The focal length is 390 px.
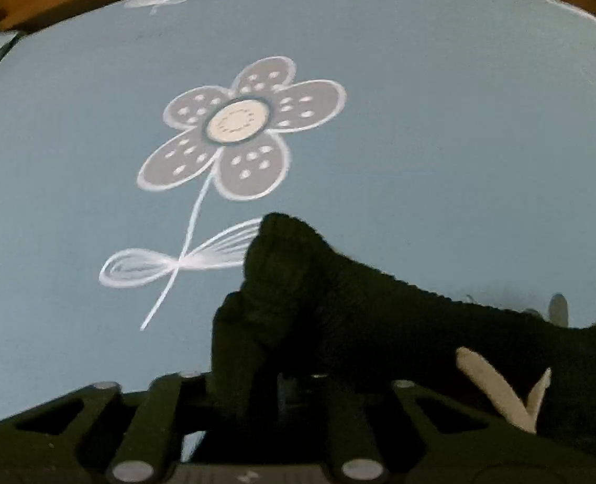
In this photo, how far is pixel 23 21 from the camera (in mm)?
535

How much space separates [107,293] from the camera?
0.208 meters

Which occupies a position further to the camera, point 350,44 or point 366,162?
point 350,44

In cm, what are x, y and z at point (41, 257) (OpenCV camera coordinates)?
(-17.9, 0.8, 23.3)

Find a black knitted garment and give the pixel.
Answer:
(383, 324)

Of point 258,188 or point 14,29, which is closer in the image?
point 258,188

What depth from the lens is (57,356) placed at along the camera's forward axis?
0.190 m

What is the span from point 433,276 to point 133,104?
0.282m

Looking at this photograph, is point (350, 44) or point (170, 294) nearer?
point (170, 294)

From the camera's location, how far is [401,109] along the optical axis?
249mm

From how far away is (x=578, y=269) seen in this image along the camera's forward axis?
0.558 feet

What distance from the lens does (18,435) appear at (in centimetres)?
5.7

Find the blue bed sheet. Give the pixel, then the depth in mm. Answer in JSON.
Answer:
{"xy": [42, 172], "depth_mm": 287}

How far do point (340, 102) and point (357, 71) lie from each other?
41 mm

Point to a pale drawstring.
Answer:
(508, 392)

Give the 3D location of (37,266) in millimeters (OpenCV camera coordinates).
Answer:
(-179, 15, 229)

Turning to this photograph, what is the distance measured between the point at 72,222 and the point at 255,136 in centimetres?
14.4

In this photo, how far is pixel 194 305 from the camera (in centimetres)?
19.5

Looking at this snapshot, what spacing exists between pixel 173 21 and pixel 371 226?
36.7 centimetres

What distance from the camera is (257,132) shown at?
259 millimetres
